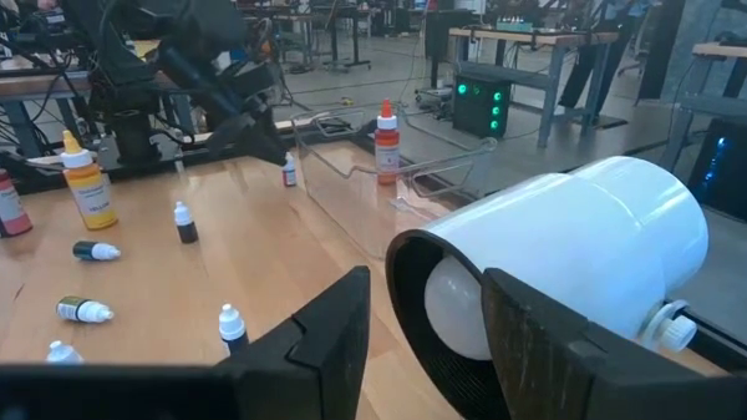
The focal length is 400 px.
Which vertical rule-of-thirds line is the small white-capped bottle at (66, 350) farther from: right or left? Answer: right
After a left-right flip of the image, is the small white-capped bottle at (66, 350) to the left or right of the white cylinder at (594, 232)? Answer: right
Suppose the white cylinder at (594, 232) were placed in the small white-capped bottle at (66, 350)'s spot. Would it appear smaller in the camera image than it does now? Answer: yes
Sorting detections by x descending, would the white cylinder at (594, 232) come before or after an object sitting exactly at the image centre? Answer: before
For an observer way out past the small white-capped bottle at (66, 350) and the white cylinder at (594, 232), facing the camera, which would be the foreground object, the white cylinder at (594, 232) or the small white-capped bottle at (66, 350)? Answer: the small white-capped bottle
